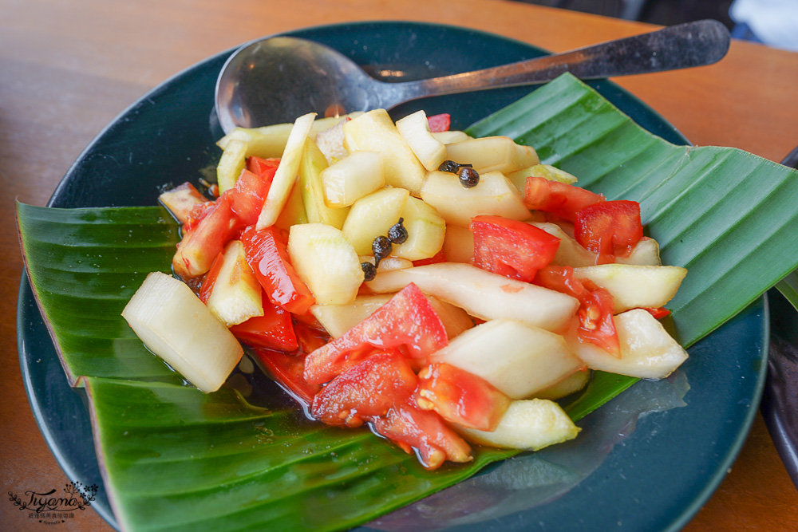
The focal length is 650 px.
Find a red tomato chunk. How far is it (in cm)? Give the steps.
Pixel: (381, 334)
Opposite edges: (305, 369), (436, 313)
Apparent size = sqrt((436 - 305)**2 + (369 - 313)**2) = 142 px
Actual size ~ 3.6 cm
Depth = focal length * actual size / apparent size = 650 * 3.6 / 142 = 16.5 cm
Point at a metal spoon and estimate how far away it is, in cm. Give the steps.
Pixel: (347, 88)
Opposite edges: (219, 92), (726, 48)
Apparent size = sqrt((726 - 219)**2 + (92 - 48)**2) = 509 px
Actual size ~ 19.9 cm
Depth = focal length * actual size / apparent size = 650 * 19.9 / 509 = 25.4 cm
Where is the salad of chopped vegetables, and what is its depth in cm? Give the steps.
Pixel: (410, 281)
Opposite edges: (179, 253), (665, 313)
Apparent size = sqrt((665 - 179)**2 + (313 - 253)**2) = 490 px
Actual size ~ 13.4 cm
Depth = focal length * actual size / apparent size = 650 * 13.4 / 490 = 17.8 cm
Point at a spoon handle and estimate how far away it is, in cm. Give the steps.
Pixel: (590, 61)
Opposite edges: (387, 106), (729, 39)
Apparent size = sqrt((729 - 387)**2 + (106 - 39)**2) = 349 px
Actual size ~ 13.5 cm
Depth = focal length * actual size / apparent size = 650 * 13.5 / 349 = 25.1 cm
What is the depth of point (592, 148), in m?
0.227
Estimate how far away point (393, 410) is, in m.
0.167
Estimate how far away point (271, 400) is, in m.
0.180
